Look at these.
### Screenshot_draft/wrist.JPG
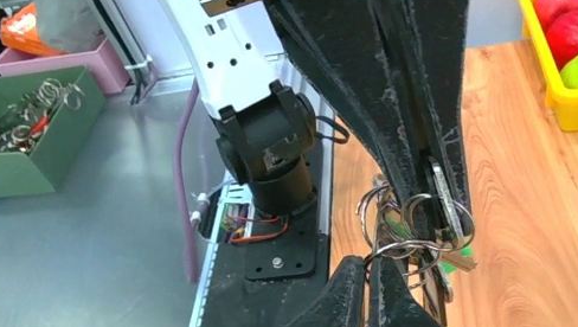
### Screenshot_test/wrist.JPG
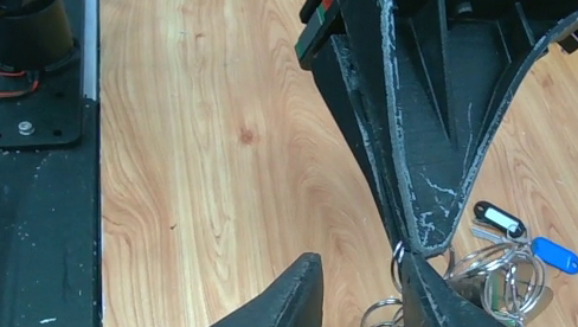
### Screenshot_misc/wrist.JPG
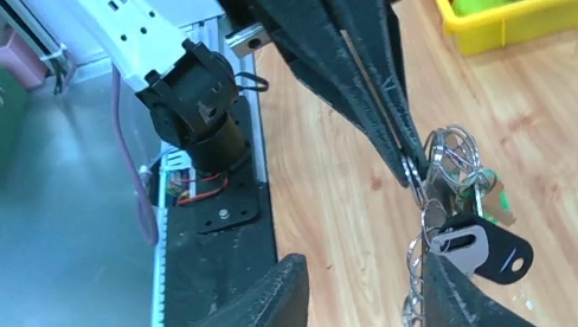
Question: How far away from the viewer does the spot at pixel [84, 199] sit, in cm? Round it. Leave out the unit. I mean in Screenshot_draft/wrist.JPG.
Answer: 67

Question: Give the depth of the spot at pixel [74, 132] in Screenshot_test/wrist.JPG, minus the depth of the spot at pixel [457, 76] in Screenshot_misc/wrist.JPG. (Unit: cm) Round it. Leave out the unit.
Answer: -17

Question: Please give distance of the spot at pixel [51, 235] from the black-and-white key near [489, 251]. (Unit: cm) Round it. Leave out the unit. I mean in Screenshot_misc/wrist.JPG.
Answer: 57

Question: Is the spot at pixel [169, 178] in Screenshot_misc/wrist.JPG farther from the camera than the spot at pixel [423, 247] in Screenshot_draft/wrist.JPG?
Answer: Yes

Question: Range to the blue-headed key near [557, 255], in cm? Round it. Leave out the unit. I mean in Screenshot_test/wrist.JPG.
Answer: 41

